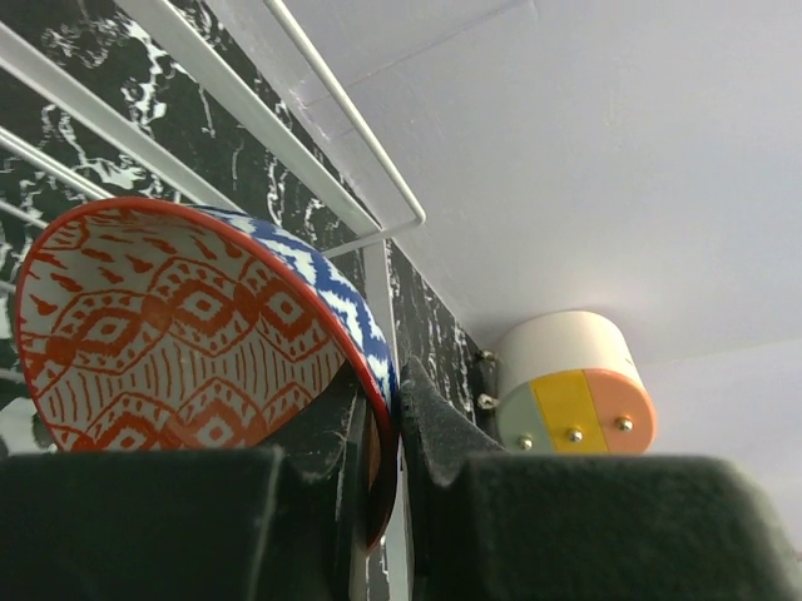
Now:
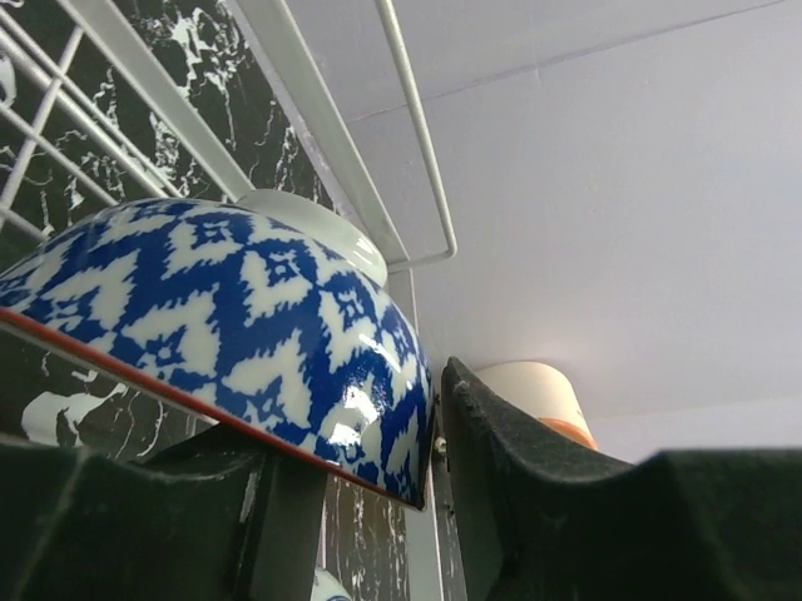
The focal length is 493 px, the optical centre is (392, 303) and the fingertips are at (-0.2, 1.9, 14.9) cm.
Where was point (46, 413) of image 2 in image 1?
[21, 417]
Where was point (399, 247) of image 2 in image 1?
[367, 220]
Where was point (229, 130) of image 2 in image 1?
[206, 118]
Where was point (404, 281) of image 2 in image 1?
[377, 255]
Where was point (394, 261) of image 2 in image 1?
[365, 233]
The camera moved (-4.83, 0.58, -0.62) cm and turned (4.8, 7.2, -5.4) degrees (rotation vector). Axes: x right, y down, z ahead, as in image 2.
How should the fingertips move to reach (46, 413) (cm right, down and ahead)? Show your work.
In image 1: (21, 417)
Lens distortion: small
Without the rotation = (21, 417) rotated by (-4.8, -7.2, 5.4) degrees = (-110, 434)
Disparity in x = -110 - 46 = -156 px
Pixels from centre = -110 - 392 = -502 px
Depth = (focal length * move right - pixels from centre * move ahead) / disparity = (493 * (-4.83) - (-502) * (-0.62)) / (-156) = (-2381.19 - 311.24) / (-156) = -2692.43 / (-156) = 17.3 cm
Right of the camera = (x - centre x) * depth / focal length = (46 - 392) * 17.3 / 493 = -12.1 cm
Down from the camera = (y - centre y) * depth / focal length = (413 - 303) * 17.3 / 493 = 3.9 cm
Offset = (right, down, depth) - fingertips = (-12.1, 3.9, 17.3) - (-0.2, 1.9, 14.9) = (-11.9, 2.0, 2.4) cm
Between the fingers? no
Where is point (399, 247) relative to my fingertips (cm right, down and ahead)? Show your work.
In image 1: (367, 220)
Lens distortion: small
Without the rotation = (367, 220) rotated by (-4.8, -7.2, 5.4) degrees = (311, 256)
Disparity in x = 311 - 399 = -88 px
Pixels from centre = 311 - 392 = -81 px
Depth = (focal length * move right - pixels from centre * move ahead) / disparity = (493 * (-4.83) - (-81) * (-0.62)) / (-88) = (-2381.19 - 50.22) / (-88) = -2431.41 / (-88) = 27.6 cm
Right of the camera = (x - centre x) * depth / focal length = (399 - 392) * 27.6 / 493 = 0.4 cm
Down from the camera = (y - centre y) * depth / focal length = (247 - 303) * 27.6 / 493 = -3.1 cm
Offset = (right, down, depth) - fingertips = (0.4, -3.1, 27.6) - (-0.2, 1.9, 14.9) = (0.6, -5.0, 12.7) cm
Between the fingers? no
